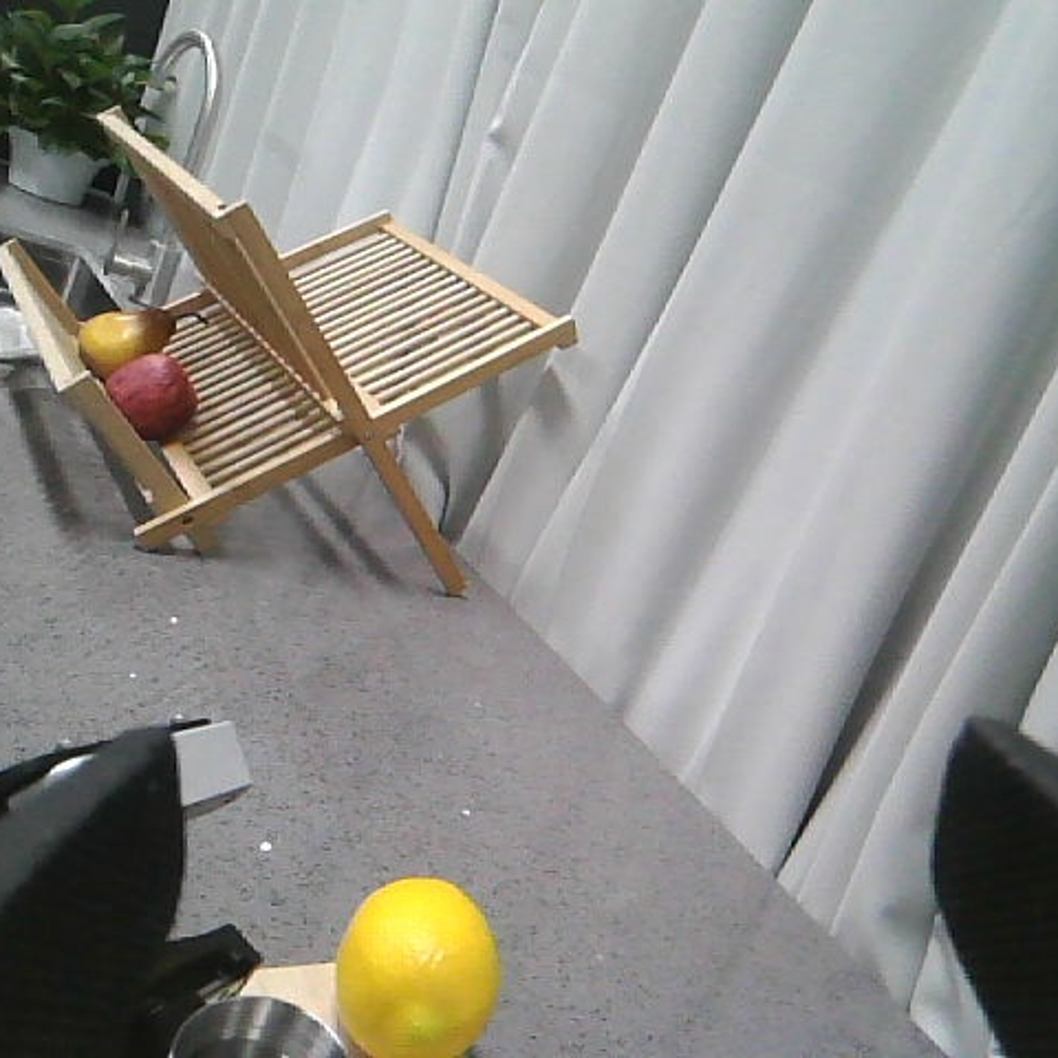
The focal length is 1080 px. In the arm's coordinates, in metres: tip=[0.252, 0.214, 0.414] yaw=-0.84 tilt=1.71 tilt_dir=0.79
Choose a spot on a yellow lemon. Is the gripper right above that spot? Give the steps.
Yellow lemon: at (419, 966)
Where the gripper would land: below the image
Error right in the image ≈ 0.023 m
Error up in the image ≈ 0.258 m
Image right, in the arm's axes = (cos(yaw), sin(yaw)) = (cos(-0.84), sin(-0.84)) = (0.667, -0.745)
Image up, in the arm's axes = (-sin(yaw), cos(yaw)) = (0.745, 0.667)
Move = error right * image right + error up * image up = 0.023 * (0.667, -0.745) + 0.258 * (0.745, 0.667) = (0.208, 0.155) m
Target = tip + move = (0.252, 0.214) + (0.208, 0.155) = (0.460, 0.369) m
Length of the move = sqrt(0.208^2 + 0.155^2) = 0.259 m
Lined up (within 0.02 m)? 0.259 >= 0.02, so no
